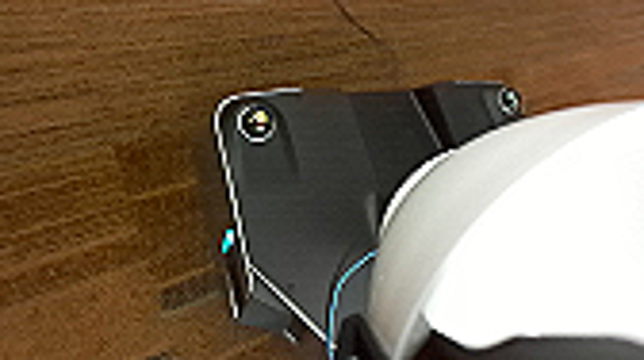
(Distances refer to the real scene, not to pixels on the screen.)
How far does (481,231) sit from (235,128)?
411 millimetres

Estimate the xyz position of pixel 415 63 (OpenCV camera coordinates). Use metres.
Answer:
(0.285, -0.355, 1.054)

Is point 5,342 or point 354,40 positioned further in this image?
point 354,40

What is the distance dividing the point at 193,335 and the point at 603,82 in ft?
5.804

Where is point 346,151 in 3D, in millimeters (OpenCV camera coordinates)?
(39, -45, 541)

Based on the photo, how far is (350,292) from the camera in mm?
470

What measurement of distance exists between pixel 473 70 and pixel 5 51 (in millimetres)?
1215

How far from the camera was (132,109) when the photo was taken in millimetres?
728

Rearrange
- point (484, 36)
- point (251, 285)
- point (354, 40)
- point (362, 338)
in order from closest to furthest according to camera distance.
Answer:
1. point (362, 338)
2. point (251, 285)
3. point (354, 40)
4. point (484, 36)

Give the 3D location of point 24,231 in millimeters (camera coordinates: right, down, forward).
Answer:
(-532, 93, 622)

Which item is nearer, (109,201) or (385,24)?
(109,201)

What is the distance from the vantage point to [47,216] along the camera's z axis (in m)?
0.639

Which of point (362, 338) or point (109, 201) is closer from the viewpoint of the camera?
point (362, 338)

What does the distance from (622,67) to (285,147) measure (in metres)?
1.786

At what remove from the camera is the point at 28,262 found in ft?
2.015

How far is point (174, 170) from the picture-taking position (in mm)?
729

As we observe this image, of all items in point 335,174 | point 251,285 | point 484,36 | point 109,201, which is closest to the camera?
point 251,285

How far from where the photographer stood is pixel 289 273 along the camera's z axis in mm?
464

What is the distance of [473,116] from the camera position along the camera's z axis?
0.683 meters

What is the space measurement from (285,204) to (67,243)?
1.481ft

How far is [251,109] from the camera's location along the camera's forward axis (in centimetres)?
50.8

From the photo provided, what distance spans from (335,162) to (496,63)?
0.971m

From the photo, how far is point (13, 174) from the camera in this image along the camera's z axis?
0.636 m
